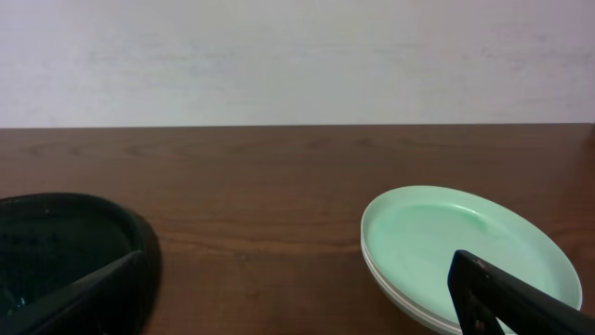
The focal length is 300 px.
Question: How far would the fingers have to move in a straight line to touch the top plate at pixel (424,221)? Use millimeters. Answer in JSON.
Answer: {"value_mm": 294}

